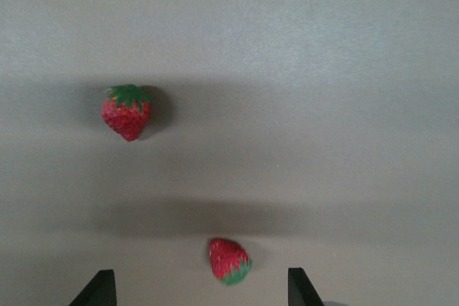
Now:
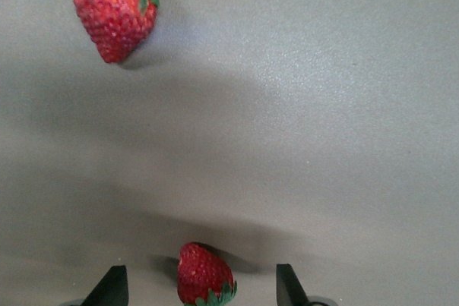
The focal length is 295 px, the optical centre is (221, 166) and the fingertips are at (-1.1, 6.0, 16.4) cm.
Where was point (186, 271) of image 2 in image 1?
[215, 257]
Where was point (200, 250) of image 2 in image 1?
[222, 243]
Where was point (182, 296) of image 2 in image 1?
[214, 273]
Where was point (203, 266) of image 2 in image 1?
[225, 254]
